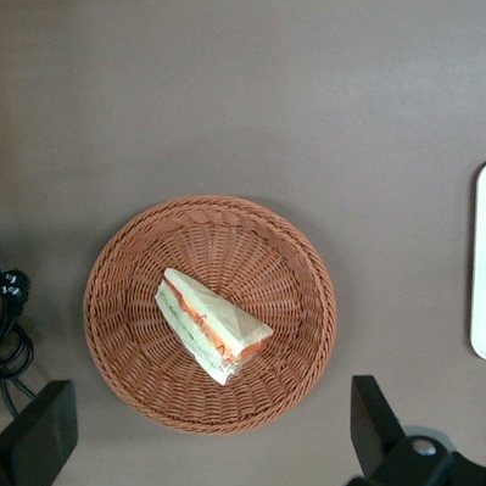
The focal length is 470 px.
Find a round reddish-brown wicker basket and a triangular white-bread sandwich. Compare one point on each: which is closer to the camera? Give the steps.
Round reddish-brown wicker basket: at (229, 243), depth ~ 57.1 cm
Triangular white-bread sandwich: at (221, 336), depth ~ 49.2 cm
Comparison: 49.2 < 57.1
Closer: triangular white-bread sandwich
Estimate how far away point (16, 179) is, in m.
0.566
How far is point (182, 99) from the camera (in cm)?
55.4
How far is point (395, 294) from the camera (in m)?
0.604
